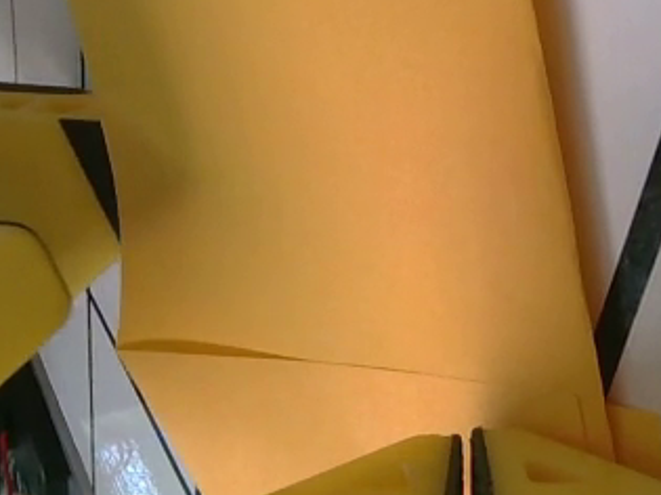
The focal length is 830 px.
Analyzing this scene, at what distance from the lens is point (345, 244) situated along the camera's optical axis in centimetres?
10.9

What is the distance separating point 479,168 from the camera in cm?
8.8

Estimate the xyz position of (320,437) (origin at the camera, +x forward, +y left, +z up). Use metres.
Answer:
(0.126, 0.001, -0.028)

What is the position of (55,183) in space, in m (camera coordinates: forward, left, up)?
(0.172, 0.054, 0.013)

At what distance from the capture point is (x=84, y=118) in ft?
0.55

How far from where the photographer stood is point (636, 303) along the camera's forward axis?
7.9 cm

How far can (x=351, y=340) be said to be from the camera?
0.11 metres

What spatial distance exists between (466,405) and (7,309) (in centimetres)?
6.2

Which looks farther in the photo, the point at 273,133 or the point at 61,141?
the point at 61,141

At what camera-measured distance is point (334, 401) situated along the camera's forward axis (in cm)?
12.0

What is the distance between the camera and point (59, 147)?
6.69 inches

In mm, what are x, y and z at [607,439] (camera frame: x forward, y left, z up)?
(84, -29, -20)

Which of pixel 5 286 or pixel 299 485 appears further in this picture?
pixel 5 286

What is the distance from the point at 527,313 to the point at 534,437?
1.3 centimetres

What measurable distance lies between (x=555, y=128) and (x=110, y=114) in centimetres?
9.3

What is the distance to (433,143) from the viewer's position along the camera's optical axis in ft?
0.30

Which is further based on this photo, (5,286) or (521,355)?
(5,286)

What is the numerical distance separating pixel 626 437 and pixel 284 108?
0.06m

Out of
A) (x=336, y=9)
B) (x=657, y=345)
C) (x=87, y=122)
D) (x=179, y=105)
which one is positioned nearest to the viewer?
(x=657, y=345)

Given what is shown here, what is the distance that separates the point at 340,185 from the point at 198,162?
0.114 ft

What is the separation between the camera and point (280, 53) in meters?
0.11

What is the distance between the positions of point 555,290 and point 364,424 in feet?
0.14

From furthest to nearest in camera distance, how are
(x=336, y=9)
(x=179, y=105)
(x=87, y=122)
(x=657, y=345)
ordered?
(x=87, y=122) → (x=179, y=105) → (x=336, y=9) → (x=657, y=345)
